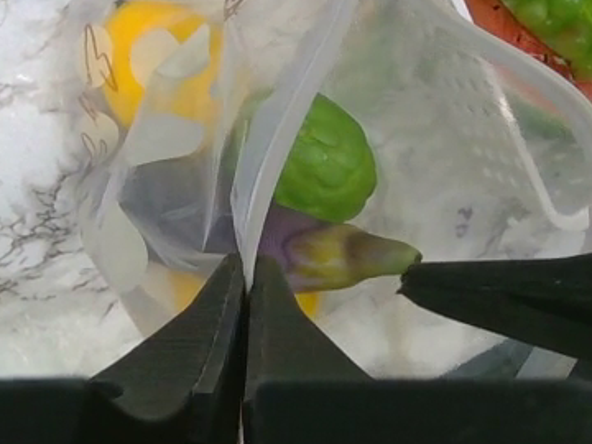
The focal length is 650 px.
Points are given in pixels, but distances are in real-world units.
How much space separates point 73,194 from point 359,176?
0.158 m

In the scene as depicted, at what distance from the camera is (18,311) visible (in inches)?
14.02

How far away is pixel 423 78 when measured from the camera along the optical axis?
1.230 feet

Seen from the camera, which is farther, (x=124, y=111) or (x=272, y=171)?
(x=124, y=111)

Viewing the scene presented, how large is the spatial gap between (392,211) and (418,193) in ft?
0.066

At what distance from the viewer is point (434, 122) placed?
0.386 m

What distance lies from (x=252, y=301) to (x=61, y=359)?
0.954 feet

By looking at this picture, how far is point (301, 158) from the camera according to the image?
0.291 meters

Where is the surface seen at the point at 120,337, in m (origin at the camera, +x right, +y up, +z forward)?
(-0.101, -0.066, 0.373)

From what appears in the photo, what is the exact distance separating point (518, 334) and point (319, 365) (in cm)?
10.1

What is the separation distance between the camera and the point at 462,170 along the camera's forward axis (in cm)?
39.7

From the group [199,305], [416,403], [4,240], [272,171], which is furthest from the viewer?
[4,240]

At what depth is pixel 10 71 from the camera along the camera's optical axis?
0.329 metres

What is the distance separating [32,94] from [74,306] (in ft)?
0.392

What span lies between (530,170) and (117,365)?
280 mm

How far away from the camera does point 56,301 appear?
0.360 metres

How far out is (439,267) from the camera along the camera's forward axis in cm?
16.2

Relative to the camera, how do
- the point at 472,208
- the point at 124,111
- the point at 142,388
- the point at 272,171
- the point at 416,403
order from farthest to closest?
the point at 472,208, the point at 124,111, the point at 272,171, the point at 142,388, the point at 416,403

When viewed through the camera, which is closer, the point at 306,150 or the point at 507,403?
the point at 507,403

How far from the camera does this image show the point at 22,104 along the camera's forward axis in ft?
1.094

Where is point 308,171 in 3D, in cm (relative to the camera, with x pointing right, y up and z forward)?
(0.5, 2.3, 29.3)

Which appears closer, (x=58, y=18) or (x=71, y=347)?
(x=58, y=18)

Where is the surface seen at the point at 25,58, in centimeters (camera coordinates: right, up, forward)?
(-14.2, 8.6, 32.9)
